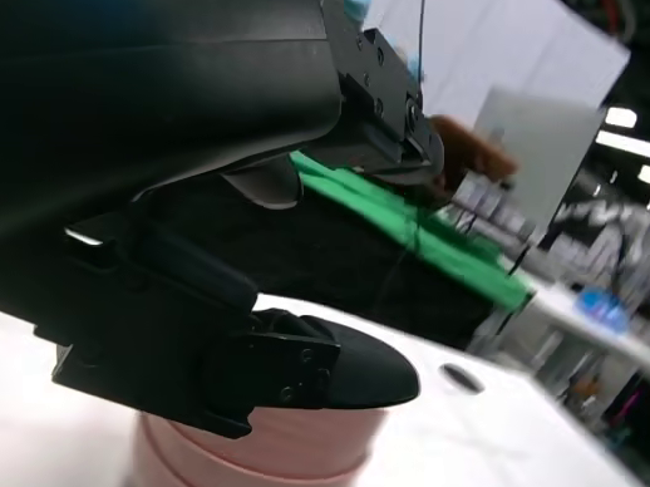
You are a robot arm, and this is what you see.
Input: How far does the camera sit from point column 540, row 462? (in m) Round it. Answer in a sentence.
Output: In camera coordinates, point column 540, row 462 has a depth of 0.53 m.
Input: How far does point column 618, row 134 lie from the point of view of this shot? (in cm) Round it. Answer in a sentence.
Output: In camera coordinates, point column 618, row 134 has a depth of 441 cm.
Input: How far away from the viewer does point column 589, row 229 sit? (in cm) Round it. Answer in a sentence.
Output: In camera coordinates, point column 589, row 229 has a depth of 295 cm.
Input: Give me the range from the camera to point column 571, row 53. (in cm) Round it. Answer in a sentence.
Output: Point column 571, row 53 sits 244 cm from the camera.
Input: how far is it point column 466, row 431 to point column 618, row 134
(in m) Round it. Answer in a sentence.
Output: Measured point to point, point column 466, row 431 and point column 618, row 134 are 4.80 m apart.
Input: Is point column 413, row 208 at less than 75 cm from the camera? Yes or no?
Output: no
